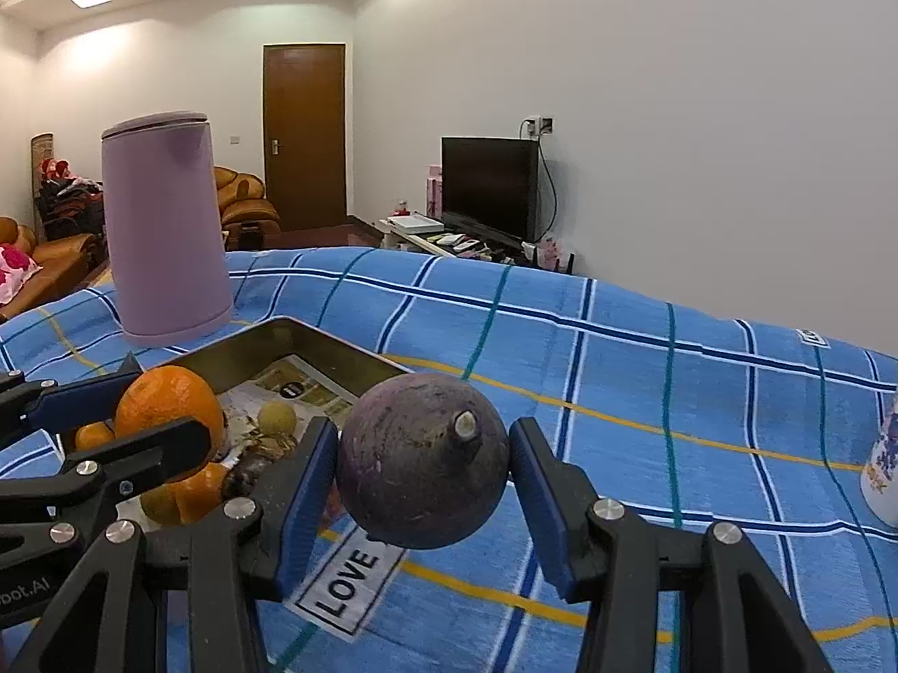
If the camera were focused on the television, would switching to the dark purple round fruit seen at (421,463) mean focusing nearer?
yes
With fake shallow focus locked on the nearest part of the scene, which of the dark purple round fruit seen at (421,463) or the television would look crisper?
the dark purple round fruit
